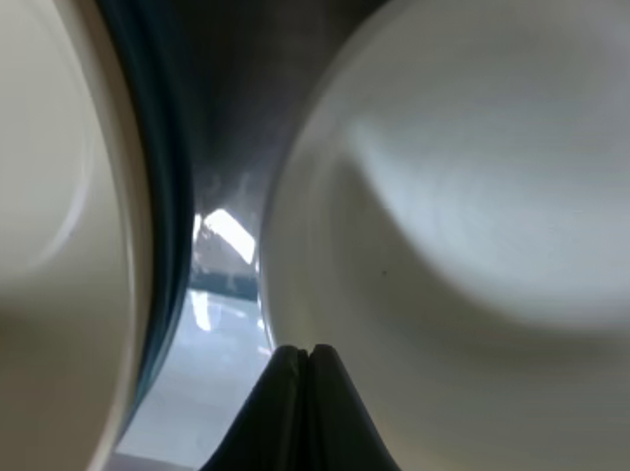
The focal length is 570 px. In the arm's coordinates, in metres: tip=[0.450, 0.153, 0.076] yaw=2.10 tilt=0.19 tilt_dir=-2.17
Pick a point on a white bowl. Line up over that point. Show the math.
White bowl: pixel (561, 237)
Going straight down, the gripper lands at: (319, 248)
Error right in the picture ≈ 0.068 m
Error up in the picture ≈ 0.005 m
Picture right, in the arm's axes = (cos(yaw), sin(yaw)) = (cos(2.10), sin(2.10)) = (-0.505, 0.863)
Picture up, in the arm's axes = (-sin(yaw), cos(yaw)) = (-0.863, -0.505)
Move = error right × picture right + error up × picture up = 0.068 × (-0.505, 0.863) + 0.005 × (-0.863, -0.505) = (-0.039, 0.056) m
New position = tip + move = (0.450, 0.153) + (-0.039, 0.056) = (0.411, 0.209) m
Length of the move = √((-0.039)² + 0.056²) = 0.068 m
Lined up before moving (within 0.02 m)? 0.068 ≥ 0.02, so no
